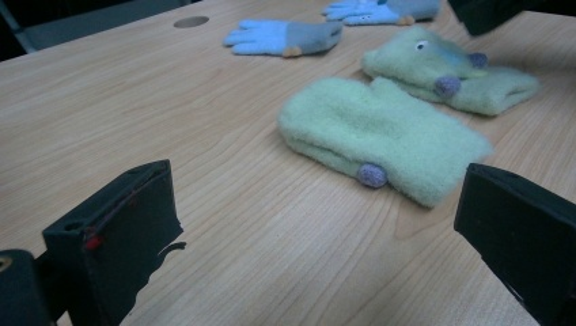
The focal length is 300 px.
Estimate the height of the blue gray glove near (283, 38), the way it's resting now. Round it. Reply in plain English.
The blue gray glove near (283, 38) stands 0.02 meters high.

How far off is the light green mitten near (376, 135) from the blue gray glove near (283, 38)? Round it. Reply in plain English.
The distance from the blue gray glove near (283, 38) to the light green mitten near (376, 135) is 0.19 meters.

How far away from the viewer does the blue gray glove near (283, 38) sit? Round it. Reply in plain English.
The distance between the lens and the blue gray glove near (283, 38) is 0.31 meters.

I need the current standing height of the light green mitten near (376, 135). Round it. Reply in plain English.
As it sits, the light green mitten near (376, 135) is 0.03 meters tall.

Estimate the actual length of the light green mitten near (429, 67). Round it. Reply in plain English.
Physically, the light green mitten near (429, 67) is about 0.10 meters in length.

